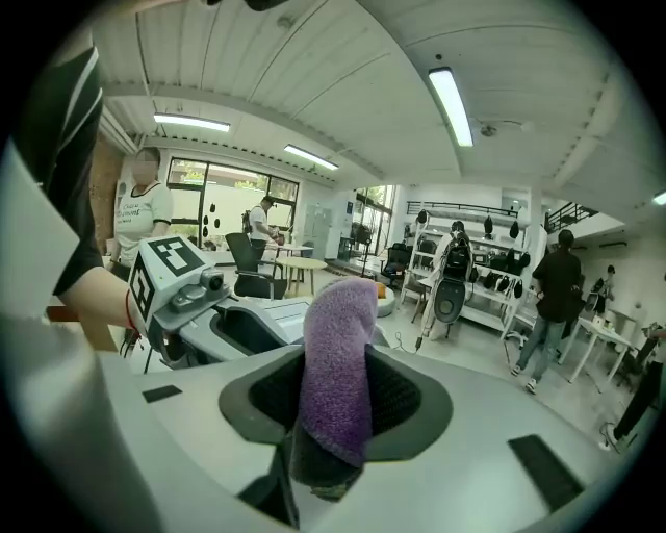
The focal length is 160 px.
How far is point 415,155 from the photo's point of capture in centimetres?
244.5

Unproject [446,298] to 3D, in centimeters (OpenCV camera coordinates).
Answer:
(123.8, 34.6, 153.0)

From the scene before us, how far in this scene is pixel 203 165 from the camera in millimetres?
2724

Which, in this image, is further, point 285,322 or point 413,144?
point 413,144

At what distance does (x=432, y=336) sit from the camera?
5.732 ft

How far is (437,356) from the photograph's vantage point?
4.838 ft

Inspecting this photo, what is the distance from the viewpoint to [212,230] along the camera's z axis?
3.402 metres

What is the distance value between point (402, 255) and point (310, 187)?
332.2 centimetres

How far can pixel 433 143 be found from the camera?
1.903 meters

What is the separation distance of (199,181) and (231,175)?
33.19 inches

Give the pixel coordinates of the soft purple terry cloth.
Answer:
(338, 345)

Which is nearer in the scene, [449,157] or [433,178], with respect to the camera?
[449,157]

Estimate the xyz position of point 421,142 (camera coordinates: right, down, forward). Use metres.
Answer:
(1.413, -2.072, 1.990)

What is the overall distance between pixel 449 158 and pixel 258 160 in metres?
4.267

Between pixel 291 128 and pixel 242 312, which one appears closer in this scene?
pixel 242 312

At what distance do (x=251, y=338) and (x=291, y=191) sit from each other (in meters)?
5.134

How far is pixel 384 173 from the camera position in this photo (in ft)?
11.993

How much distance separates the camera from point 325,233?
16.461 ft
